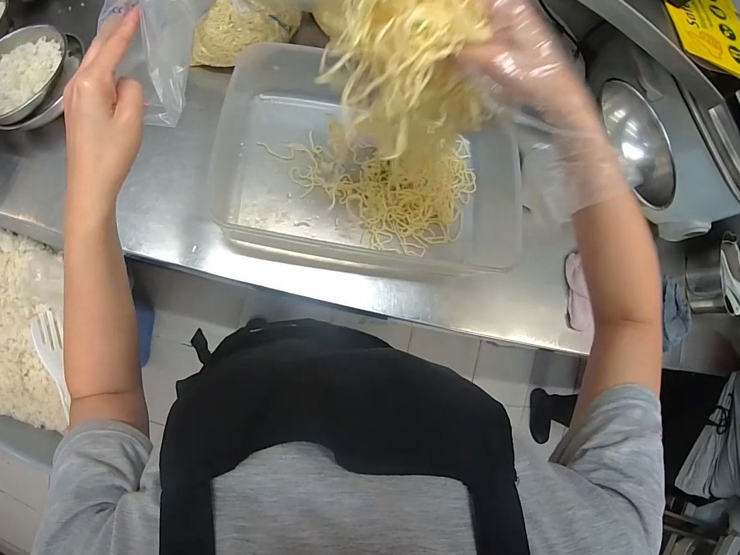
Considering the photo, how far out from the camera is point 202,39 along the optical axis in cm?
42.1

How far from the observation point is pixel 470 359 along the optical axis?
54.63 inches

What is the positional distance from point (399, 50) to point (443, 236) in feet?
1.116

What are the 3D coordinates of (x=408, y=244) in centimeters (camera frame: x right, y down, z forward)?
(5.0, -4.3, 51.3)

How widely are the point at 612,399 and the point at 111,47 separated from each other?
42.2 centimetres

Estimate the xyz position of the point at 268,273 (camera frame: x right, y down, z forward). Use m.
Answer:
(-0.125, -0.005, 0.471)

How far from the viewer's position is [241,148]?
47.2 cm

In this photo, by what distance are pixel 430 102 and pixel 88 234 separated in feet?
0.861

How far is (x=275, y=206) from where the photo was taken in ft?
1.557

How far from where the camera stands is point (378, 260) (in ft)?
1.658

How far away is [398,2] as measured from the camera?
0.196m

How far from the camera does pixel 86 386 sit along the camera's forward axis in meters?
0.258

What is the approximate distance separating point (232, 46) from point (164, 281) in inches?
35.84

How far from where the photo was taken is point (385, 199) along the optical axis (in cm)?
50.3

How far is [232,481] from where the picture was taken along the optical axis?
18.5cm

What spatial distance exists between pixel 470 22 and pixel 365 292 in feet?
1.150

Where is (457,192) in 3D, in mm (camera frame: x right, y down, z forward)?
(126, -118, 540)
